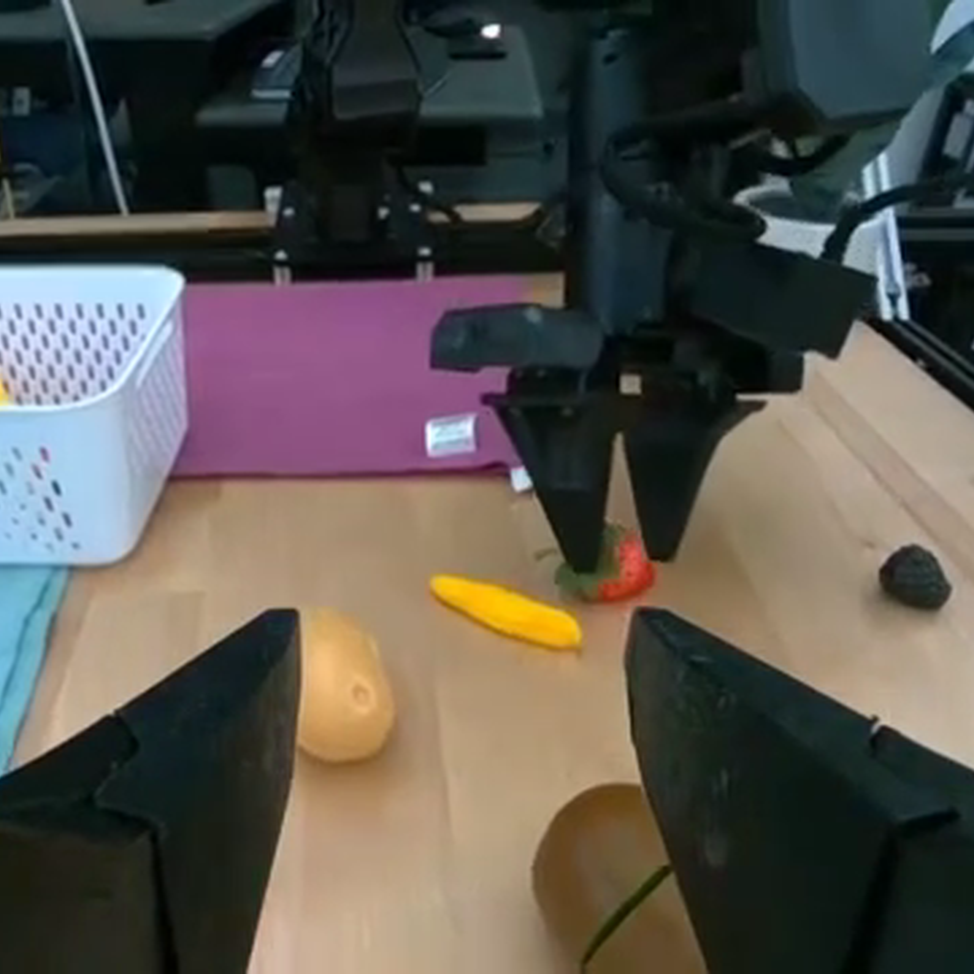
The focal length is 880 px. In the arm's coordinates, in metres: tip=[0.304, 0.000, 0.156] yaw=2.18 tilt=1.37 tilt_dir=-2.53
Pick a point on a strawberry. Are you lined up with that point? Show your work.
Strawberry: pixel (618, 566)
Spot straight below the gripper: below the picture
Error right in the picture ≈ 0.079 m
Error up in the picture ≈ 0.201 m
Picture right, in the arm's axes = (cos(yaw), sin(yaw)) = (cos(2.18), sin(2.18)) = (-0.572, 0.820)
Picture up, in the arm's axes = (-sin(yaw), cos(yaw)) = (-0.820, -0.572)
Move = error right × picture right + error up × picture up = 0.079 × (-0.572, 0.820) + 0.201 × (-0.820, -0.572) = (-0.210, -0.050) m
Goal = tip + move = (0.304, 0.000) + (-0.210, -0.050) = (0.094, -0.050) m
Length of the move = √((-0.210)² + (-0.050)²) = 0.216 m
Lined up (within 0.02 m)? 0.216 ≥ 0.02, so no
